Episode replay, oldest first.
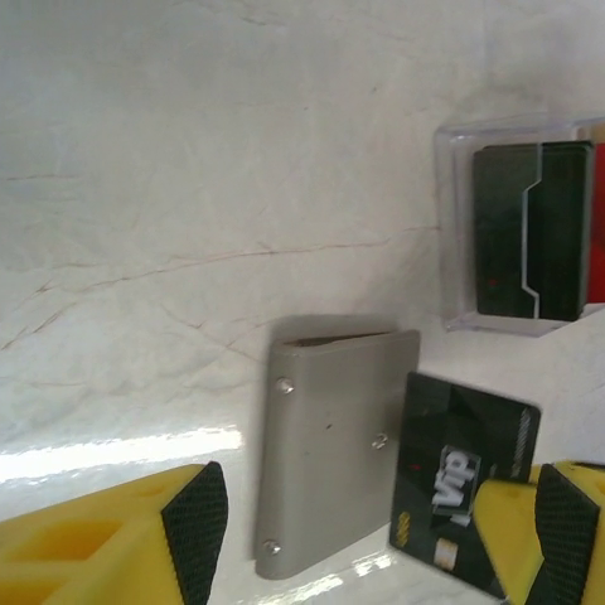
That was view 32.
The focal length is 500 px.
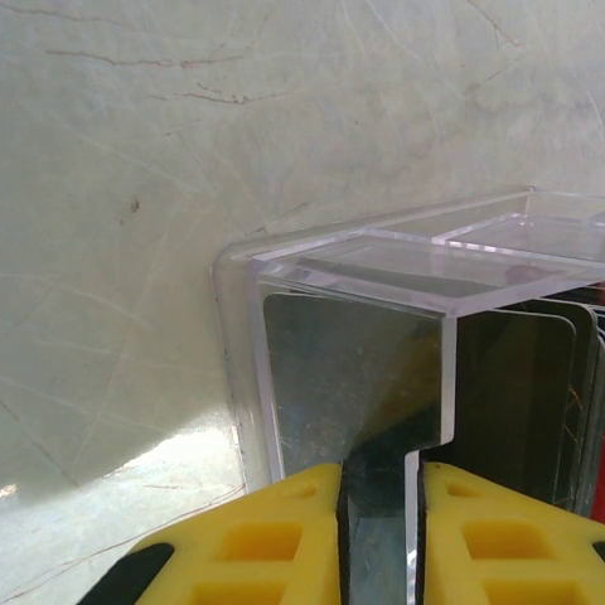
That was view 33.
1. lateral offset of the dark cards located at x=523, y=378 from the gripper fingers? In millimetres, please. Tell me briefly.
Something like 23 mm right.
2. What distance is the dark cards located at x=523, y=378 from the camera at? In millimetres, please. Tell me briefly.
80 mm from the camera.
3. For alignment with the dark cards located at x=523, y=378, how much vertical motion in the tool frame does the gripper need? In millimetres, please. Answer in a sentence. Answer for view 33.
The dark cards located at x=523, y=378 are 27 mm up.
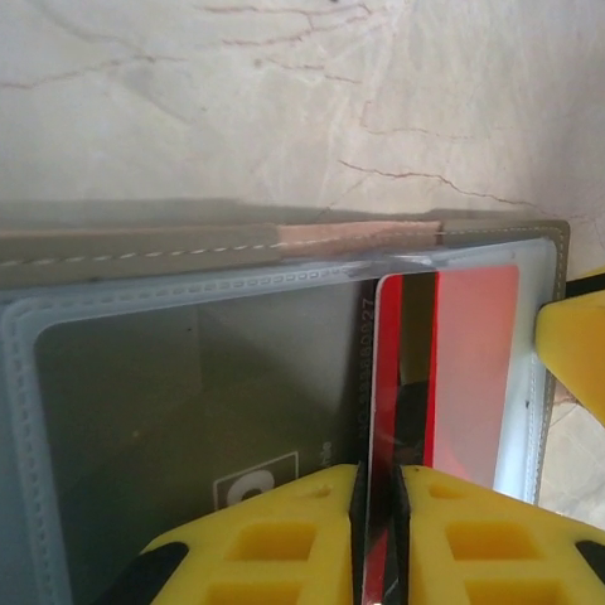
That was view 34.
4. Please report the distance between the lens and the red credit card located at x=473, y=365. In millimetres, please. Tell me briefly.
Maybe 119 mm.
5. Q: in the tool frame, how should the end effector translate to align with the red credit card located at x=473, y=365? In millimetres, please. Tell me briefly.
22 mm right and 7 mm up, then it's aligned.
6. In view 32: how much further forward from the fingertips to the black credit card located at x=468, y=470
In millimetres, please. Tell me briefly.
78 mm in the pointing direction.
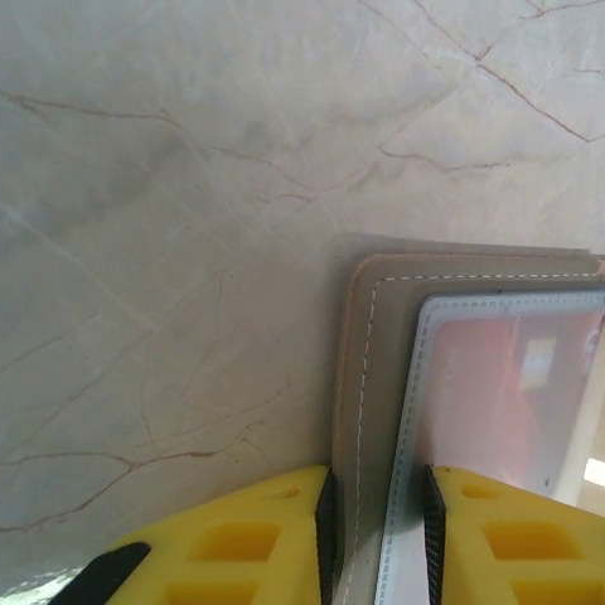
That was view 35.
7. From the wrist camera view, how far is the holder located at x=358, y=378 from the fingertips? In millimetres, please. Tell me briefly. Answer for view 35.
About 24 mm.
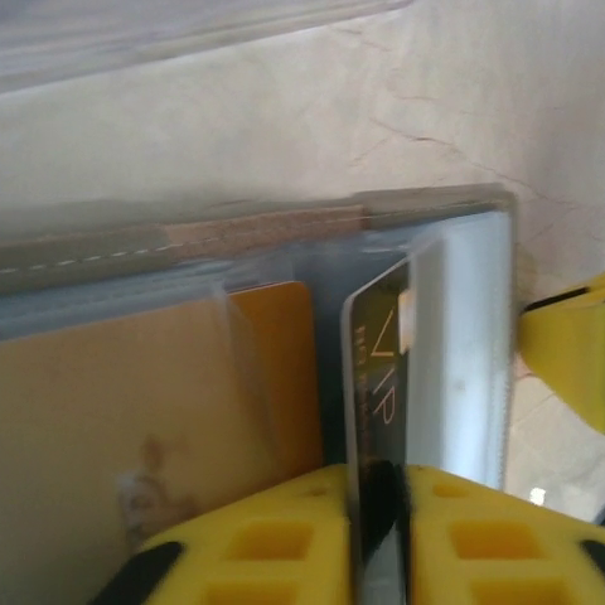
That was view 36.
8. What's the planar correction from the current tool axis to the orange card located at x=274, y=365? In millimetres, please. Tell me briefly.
Just 18 mm left and 27 mm up.
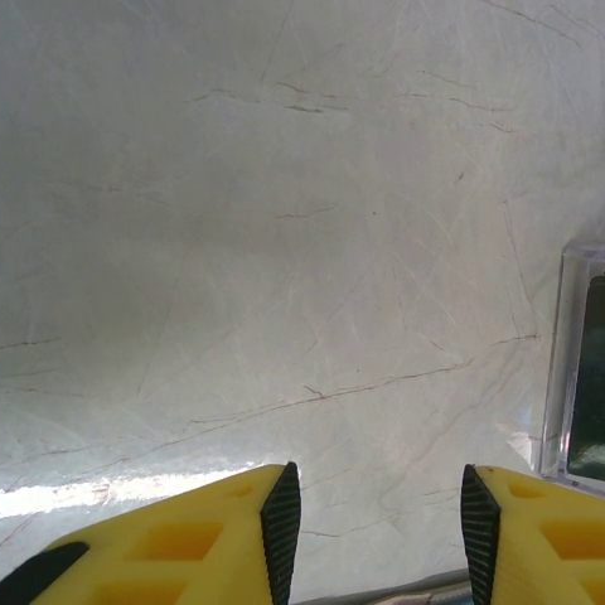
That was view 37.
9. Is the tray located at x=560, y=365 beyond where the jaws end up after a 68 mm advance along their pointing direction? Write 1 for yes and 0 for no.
1
